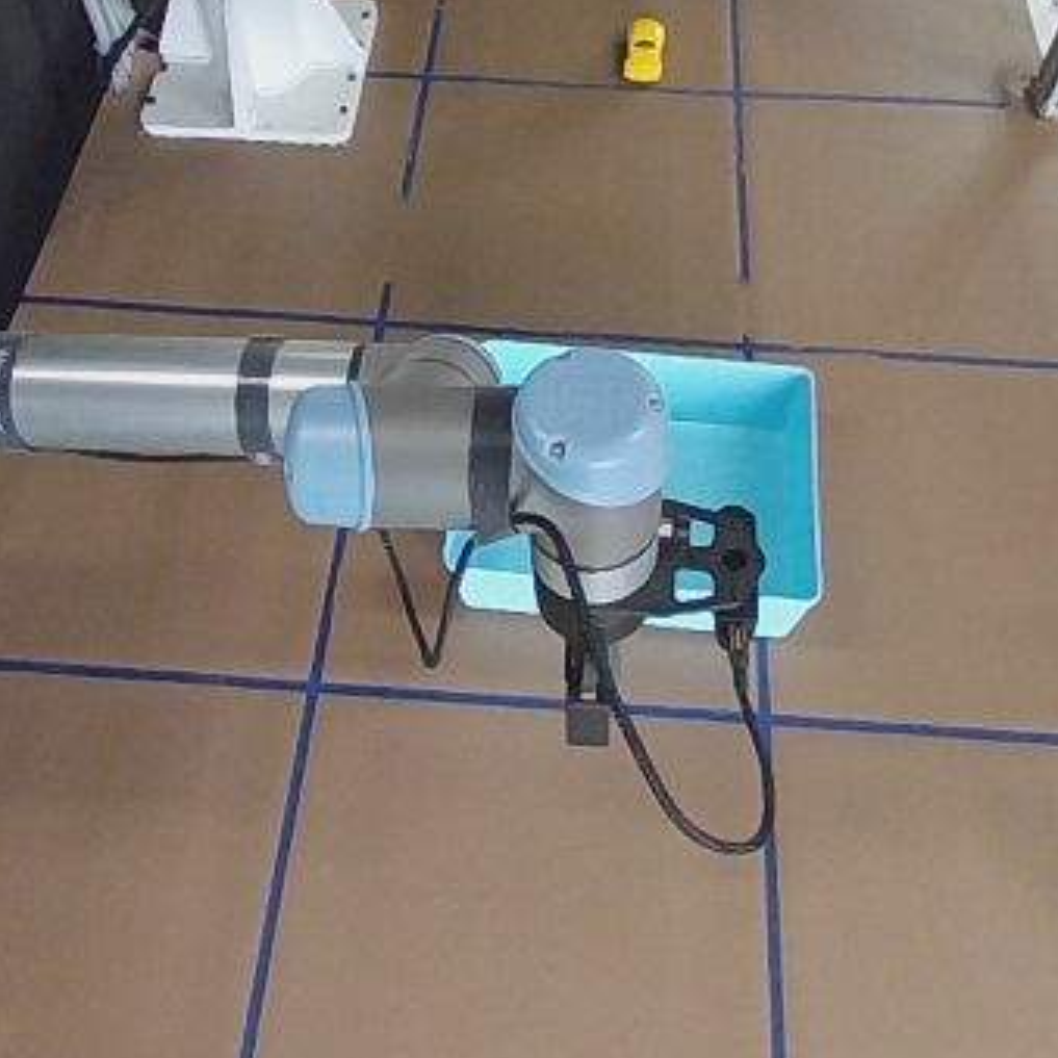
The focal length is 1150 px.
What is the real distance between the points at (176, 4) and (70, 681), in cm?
82.2
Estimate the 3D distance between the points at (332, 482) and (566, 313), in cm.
70.8
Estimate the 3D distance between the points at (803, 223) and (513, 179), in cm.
34.6
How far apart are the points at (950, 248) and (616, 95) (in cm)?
45.0
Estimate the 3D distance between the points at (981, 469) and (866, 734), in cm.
30.9
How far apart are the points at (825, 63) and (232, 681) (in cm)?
104.6
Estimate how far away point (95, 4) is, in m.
1.391
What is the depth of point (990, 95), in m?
1.464
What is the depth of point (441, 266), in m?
1.301
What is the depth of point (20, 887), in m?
0.930
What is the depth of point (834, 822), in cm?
95.7
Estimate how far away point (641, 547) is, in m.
0.621
